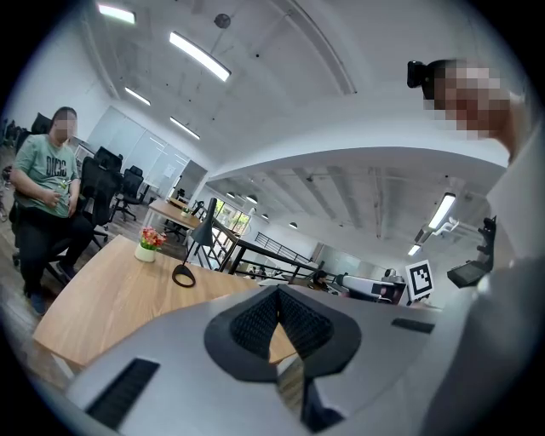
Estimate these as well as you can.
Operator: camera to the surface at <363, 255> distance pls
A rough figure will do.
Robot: 479 cm
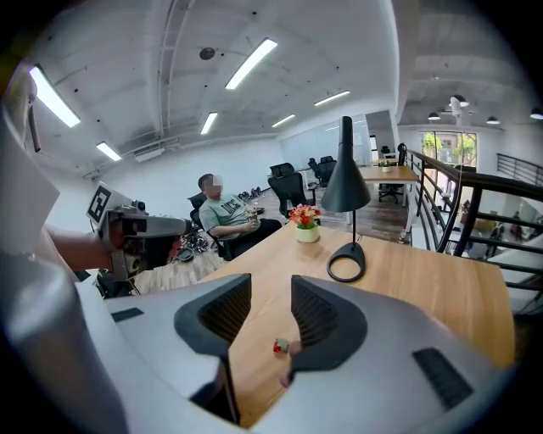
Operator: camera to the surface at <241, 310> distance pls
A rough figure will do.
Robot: 9 cm
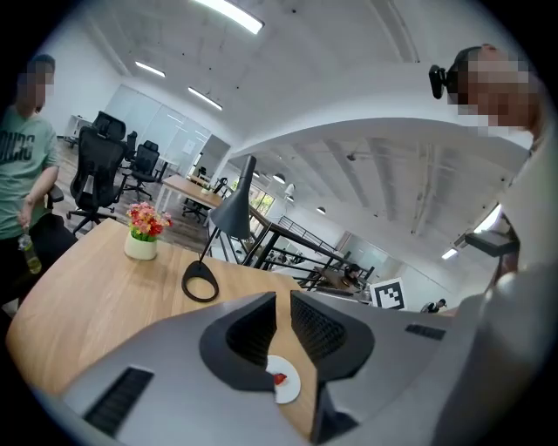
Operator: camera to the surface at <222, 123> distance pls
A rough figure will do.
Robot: 388 cm
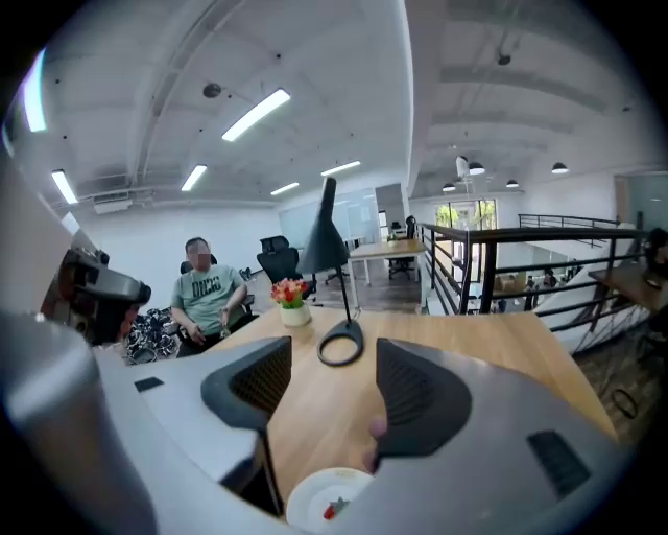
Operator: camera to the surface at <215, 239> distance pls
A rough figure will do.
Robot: 443 cm
